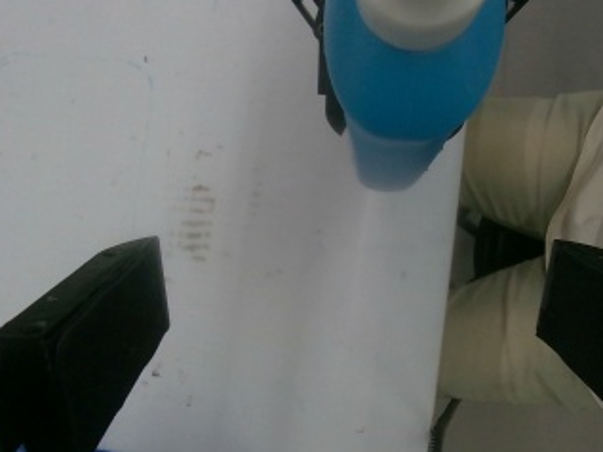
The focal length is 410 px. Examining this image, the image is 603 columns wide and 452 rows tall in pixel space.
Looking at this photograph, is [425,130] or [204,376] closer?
[425,130]

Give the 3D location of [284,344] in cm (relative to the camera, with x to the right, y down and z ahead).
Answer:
(-1.5, 10.9, 38.0)

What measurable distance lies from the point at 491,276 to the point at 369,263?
10.19 inches

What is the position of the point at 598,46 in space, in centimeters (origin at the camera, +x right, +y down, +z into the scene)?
(75.1, -45.5, 102.0)

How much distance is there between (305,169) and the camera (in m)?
0.387

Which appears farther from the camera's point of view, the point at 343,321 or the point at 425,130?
the point at 343,321

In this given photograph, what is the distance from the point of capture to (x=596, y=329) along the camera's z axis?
0.075m

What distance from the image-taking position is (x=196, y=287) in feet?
1.285

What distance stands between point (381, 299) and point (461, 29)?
0.988 ft

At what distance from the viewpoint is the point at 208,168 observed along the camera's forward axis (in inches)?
15.62

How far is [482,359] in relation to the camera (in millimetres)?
480

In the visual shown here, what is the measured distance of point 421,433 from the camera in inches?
14.32

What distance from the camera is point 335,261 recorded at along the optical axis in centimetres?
38.0

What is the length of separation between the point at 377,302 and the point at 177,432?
0.222 meters

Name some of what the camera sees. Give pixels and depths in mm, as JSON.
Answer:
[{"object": "white cap", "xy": [419, 16], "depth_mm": 93}]

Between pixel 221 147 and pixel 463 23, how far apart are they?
0.323 metres

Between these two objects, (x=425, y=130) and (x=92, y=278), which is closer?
(x=92, y=278)

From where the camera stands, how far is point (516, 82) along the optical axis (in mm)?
1032
